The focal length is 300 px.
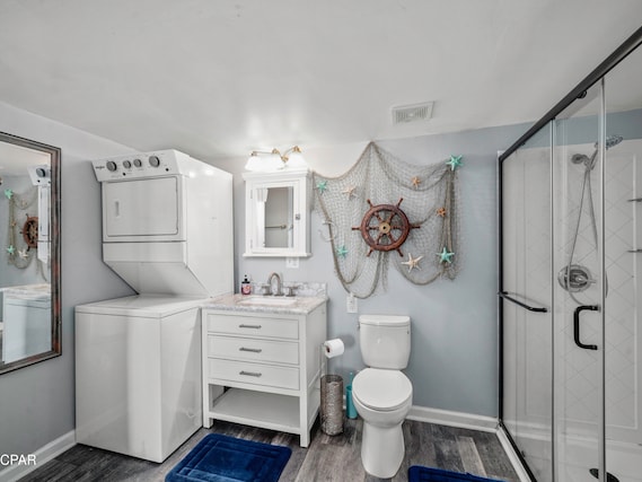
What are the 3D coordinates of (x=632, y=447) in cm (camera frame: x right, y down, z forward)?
(150, 99, 146)

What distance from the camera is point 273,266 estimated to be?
2707 mm

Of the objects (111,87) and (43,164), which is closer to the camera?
(111,87)

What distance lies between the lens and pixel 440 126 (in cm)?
223

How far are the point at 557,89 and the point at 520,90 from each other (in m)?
0.19

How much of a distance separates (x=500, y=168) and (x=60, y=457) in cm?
358

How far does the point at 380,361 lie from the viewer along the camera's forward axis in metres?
2.22

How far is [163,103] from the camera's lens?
5.91 feet

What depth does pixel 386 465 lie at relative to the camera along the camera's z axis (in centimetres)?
177

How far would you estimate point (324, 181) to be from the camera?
101 inches

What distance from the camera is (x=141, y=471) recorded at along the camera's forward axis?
1.79m

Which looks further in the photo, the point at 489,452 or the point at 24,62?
the point at 489,452

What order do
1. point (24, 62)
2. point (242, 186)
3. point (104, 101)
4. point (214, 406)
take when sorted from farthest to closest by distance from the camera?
point (242, 186) > point (214, 406) > point (104, 101) > point (24, 62)

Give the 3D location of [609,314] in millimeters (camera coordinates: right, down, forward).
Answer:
(1192, 303, 1254)

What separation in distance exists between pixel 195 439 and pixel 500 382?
2.24m

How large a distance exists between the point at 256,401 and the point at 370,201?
1877 mm

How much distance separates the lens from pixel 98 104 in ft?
5.85

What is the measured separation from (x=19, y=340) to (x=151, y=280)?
81 cm

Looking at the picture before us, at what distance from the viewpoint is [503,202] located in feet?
7.19

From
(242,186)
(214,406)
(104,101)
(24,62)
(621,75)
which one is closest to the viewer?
(621,75)

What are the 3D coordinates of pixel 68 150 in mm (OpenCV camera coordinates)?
(-1767, -631, 2052)

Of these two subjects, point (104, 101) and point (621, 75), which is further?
point (104, 101)

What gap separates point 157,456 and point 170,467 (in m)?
0.11
